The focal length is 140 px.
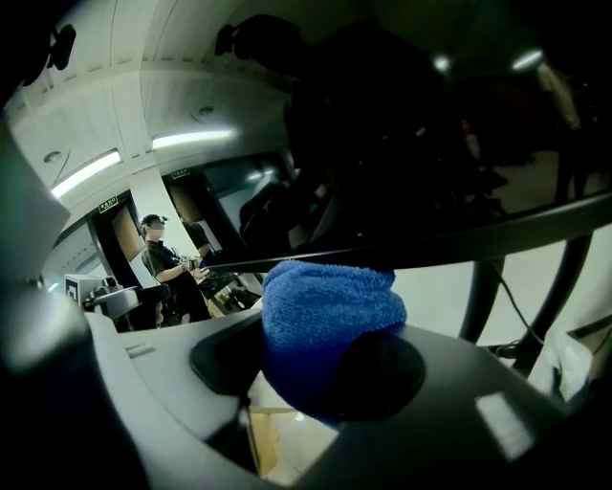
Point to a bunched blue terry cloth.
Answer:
(326, 307)

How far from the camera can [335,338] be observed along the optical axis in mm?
74

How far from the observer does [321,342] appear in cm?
7.3

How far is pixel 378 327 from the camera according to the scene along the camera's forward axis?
7.7cm
